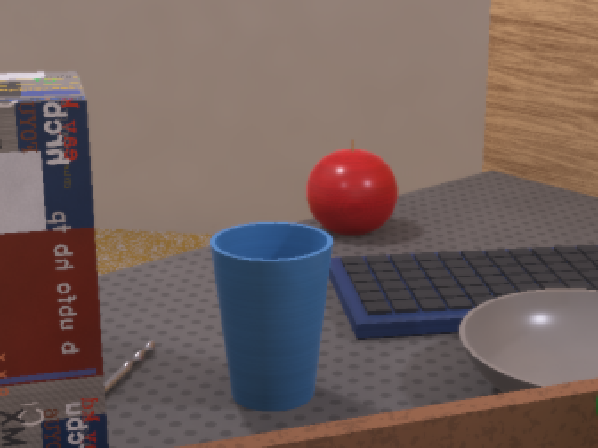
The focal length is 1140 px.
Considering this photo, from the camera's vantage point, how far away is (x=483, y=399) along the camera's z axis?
19.89 inches

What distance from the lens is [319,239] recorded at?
66.9cm

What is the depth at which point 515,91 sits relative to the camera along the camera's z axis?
112.7cm

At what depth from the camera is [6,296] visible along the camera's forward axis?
450 mm

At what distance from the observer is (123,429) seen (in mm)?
641
